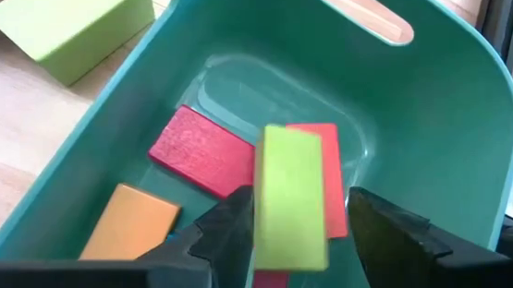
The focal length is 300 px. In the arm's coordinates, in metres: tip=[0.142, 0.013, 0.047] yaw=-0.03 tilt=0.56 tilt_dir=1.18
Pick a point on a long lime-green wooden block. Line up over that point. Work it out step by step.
Long lime-green wooden block: pixel (289, 196)
Going straight down, the gripper lands at: (295, 196)
Gap right in the image ≈ -0.002 m
Gap up in the image ≈ 0.000 m
Image right, in the arm's axes = (cos(yaw), sin(yaw)) = (cos(-0.03), sin(-0.03)) = (1.000, -0.030)
Image up, in the arm's axes = (-sin(yaw), cos(yaw)) = (0.030, 1.000)
Move = gap right · image right + gap up · image up = -0.002 · (1.000, -0.030) + 0.000 · (0.030, 1.000) = (-0.002, 0.000) m
Target = tip + move = (0.142, 0.013) + (-0.002, 0.000) = (0.140, 0.013) m
Distance to move = √((-0.002)² + 0.000²) = 0.002 m
Lined up before moving (within 0.02 m)? 0.002 < 0.02, so yes
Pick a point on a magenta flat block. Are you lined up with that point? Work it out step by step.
Magenta flat block: pixel (201, 151)
Going straight down, the gripper lands at: (295, 196)
Gap right in the image ≈ -0.038 m
Gap up in the image ≈ 0.021 m
Image right, in the arm's axes = (cos(yaw), sin(yaw)) = (cos(-0.03), sin(-0.03)) = (1.000, -0.030)
Image up, in the arm's axes = (-sin(yaw), cos(yaw)) = (0.030, 1.000)
Move = gap right · image right + gap up · image up = -0.038 · (1.000, -0.030) + 0.021 · (0.030, 1.000) = (-0.037, 0.022) m
Target = tip + move = (0.142, 0.013) + (-0.037, 0.022) = (0.105, 0.035) m
Distance to move = √((-0.037)² + 0.022²) = 0.043 m
Lined up (within 0.02 m)? 0.043 ≥ 0.02, so no
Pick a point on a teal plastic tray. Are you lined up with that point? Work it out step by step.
Teal plastic tray: pixel (456, 99)
Going straight down, the gripper lands at: (295, 196)
Gap right in the image ≈ 0.071 m
Gap up in the image ≈ 0.042 m
Image right, in the arm's axes = (cos(yaw), sin(yaw)) = (cos(-0.03), sin(-0.03)) = (1.000, -0.030)
Image up, in the arm's axes = (-sin(yaw), cos(yaw)) = (0.030, 1.000)
Move = gap right · image right + gap up · image up = 0.071 · (1.000, -0.030) + 0.042 · (0.030, 1.000) = (0.072, 0.040) m
Target = tip + move = (0.142, 0.013) + (0.072, 0.040) = (0.214, 0.053) m
Distance to move = √(0.072² + 0.040²) = 0.082 m
Lined up (within 0.02 m)? 0.082 ≥ 0.02, so no
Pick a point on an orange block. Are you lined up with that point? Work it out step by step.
Orange block: pixel (130, 221)
Going straight down, the gripper lands at: (295, 196)
Gap right in the image ≈ -0.067 m
Gap up in the image ≈ -0.011 m
Image right, in the arm's axes = (cos(yaw), sin(yaw)) = (cos(-0.03), sin(-0.03)) = (1.000, -0.030)
Image up, in the arm's axes = (-sin(yaw), cos(yaw)) = (0.030, 1.000)
Move = gap right · image right + gap up · image up = -0.067 · (1.000, -0.030) + (-0.011) · (0.030, 1.000) = (-0.067, -0.009) m
Target = tip + move = (0.142, 0.013) + (-0.067, -0.009) = (0.075, 0.004) m
Distance to move = √((-0.067)² + (-0.009)²) = 0.068 m
Lined up (within 0.02 m)? 0.068 ≥ 0.02, so no
